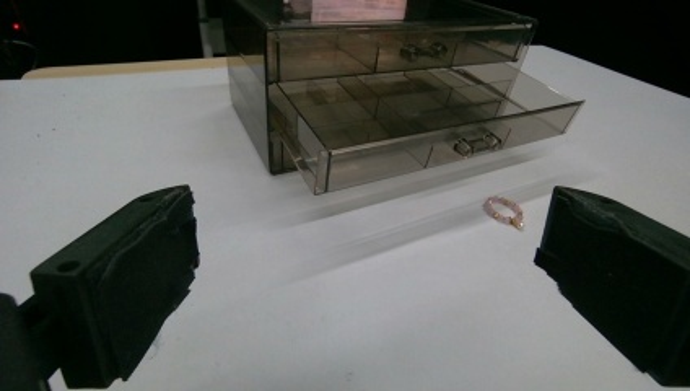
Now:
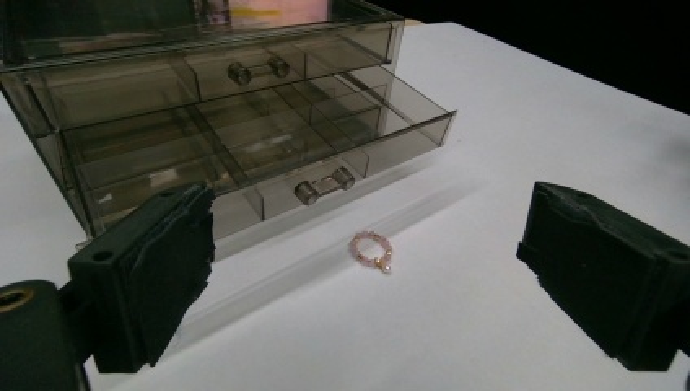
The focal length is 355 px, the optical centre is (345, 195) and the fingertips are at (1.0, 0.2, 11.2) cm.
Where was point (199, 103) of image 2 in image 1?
[373, 74]
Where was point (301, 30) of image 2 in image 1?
[459, 22]
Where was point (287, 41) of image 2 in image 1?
[448, 29]
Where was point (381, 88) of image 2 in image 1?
[505, 83]
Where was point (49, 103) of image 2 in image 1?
[284, 58]
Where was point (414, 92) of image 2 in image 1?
[539, 84]
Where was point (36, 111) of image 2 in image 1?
[275, 63]
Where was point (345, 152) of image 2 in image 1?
[492, 120]
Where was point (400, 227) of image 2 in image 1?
[526, 198]
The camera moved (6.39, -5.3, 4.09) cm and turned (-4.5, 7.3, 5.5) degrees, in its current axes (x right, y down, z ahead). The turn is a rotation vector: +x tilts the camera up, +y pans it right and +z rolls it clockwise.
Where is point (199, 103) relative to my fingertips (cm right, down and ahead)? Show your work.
In image 1: (373, 74)
Lens distortion: small
Without the rotation = (373, 74) rotated by (4.5, -7.3, -5.5) degrees = (314, 42)
Shift in x = 314 - 199 = 115 px
Pixels from centre = 314 - 345 = -31 px
Depth = (focal length · move right - pixels from centre · move ahead) / shift = (355 · 6.39 - (-31) · 4.09) / 115 = (2268.45 - (-126.79)) / 115 = 2395.24 / 115 = 20.8 cm
Right of the camera = (x - centre x) · depth / focal length = (199 - 345) · 20.8 / 355 = -8.6 cm
Down from the camera = (y - centre y) · depth / focal length = (103 - 195) · 20.8 / 355 = -5.4 cm
From the fingertips = (right, down, depth) - fingertips = (-8.6, -5.4, 20.8) - (1.0, 0.2, 11.2) = (-9.6, -5.6, 9.6) cm
Between the fingers? no
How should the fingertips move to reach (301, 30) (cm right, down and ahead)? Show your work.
In image 1: (459, 22)
Lens distortion: small
Without the rotation = (459, 22) rotated by (4.5, -7.3, -5.5) degrees = (396, -16)
Shift in x = 396 - 301 = 95 px
Pixels from centre = 396 - 345 = 51 px
Depth = (focal length · move right - pixels from centre · move ahead) / shift = (355 · 6.39 - 51 · 4.09) / 95 = (2268.45 - 208.59) / 95 = 2059.86 / 95 = 21.7 cm
Right of the camera = (x - centre x) · depth / focal length = (301 - 345) · 21.7 / 355 = -2.7 cm
Down from the camera = (y - centre y) · depth / focal length = (30 - 195) · 21.7 / 355 = -10.1 cm
From the fingertips = (right, down, depth) - fingertips = (-2.7, -10.1, 21.7) - (1.0, 0.2, 11.2) = (-3.7, -10.3, 10.5) cm
Between the fingers? no
